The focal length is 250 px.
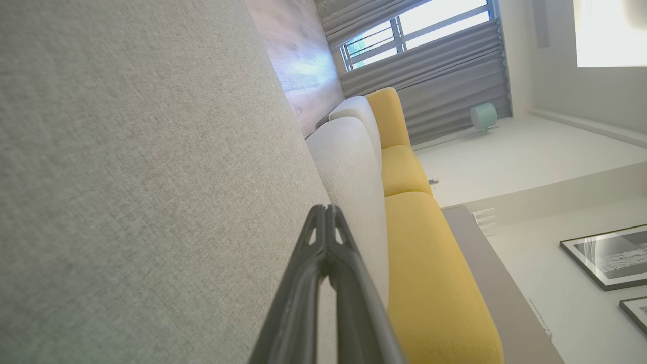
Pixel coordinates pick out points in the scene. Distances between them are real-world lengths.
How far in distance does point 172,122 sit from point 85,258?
90 mm

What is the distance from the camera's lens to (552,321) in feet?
3.873

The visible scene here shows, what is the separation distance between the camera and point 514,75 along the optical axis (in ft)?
9.899

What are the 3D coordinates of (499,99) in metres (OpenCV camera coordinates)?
(2.355, -1.239, 3.234)

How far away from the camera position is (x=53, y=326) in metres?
0.085

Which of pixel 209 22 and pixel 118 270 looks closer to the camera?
pixel 118 270

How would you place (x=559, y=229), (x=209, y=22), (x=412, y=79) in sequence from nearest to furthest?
(x=209, y=22) → (x=559, y=229) → (x=412, y=79)

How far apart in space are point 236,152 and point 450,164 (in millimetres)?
2816

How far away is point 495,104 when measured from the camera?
10.697 ft

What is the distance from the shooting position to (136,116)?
0.133 metres

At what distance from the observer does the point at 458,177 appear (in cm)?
230.3

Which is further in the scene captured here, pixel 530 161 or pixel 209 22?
pixel 530 161

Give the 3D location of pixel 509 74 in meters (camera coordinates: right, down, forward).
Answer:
(2.346, -1.485, 3.023)

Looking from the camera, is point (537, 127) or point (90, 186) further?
point (537, 127)

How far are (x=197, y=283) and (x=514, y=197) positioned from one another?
223.7 centimetres

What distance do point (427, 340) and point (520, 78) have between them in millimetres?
3655

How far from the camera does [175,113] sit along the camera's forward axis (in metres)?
0.156

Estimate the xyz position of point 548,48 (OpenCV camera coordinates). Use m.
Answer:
(2.487, -1.584, 2.584)

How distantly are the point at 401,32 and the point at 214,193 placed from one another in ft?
12.854

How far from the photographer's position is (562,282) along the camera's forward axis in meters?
1.334

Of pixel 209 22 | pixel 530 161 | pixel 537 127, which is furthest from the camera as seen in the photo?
pixel 537 127

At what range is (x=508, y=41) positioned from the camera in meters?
2.884

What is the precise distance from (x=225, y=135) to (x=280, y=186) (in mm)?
78
